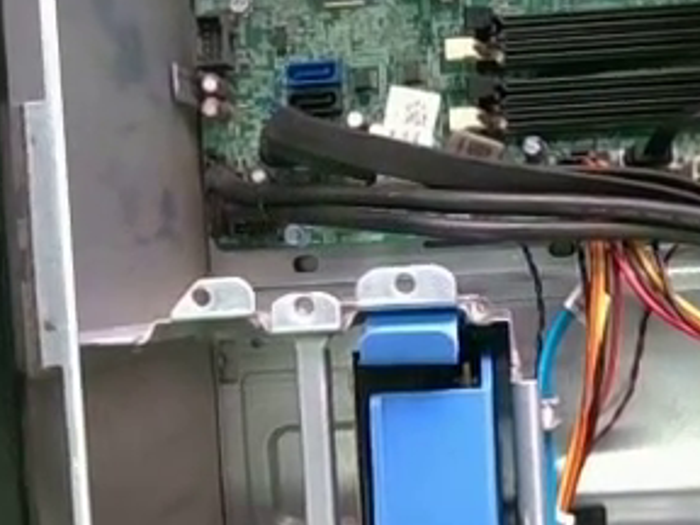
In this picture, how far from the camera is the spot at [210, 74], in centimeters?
31.2 cm.
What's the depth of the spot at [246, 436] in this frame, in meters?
0.329 m.
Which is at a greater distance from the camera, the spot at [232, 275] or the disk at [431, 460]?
The spot at [232, 275].
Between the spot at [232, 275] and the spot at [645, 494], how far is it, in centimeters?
15.6 cm.
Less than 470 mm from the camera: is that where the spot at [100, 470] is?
Yes.
